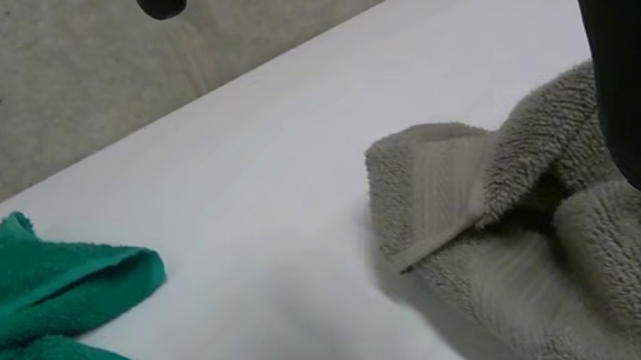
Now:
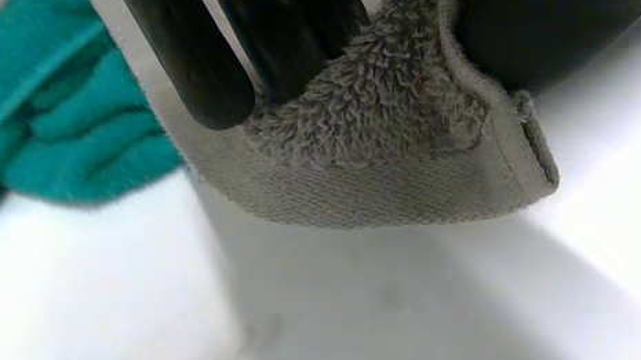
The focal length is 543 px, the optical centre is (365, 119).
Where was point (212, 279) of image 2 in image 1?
out of view
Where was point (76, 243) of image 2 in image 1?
out of view
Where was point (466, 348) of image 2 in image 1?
out of view
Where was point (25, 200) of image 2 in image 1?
out of view
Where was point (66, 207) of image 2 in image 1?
out of view
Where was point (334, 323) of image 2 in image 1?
out of view
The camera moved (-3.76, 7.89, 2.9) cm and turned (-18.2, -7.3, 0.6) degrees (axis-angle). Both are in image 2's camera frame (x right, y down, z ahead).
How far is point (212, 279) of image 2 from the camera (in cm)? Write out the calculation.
Match in image 1: out of view, so can't triangulate
Estimated depth ≈ 19.2 cm
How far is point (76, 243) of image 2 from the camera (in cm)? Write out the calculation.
Match in image 1: out of view, so can't triangulate
Estimated depth ≈ 23.7 cm
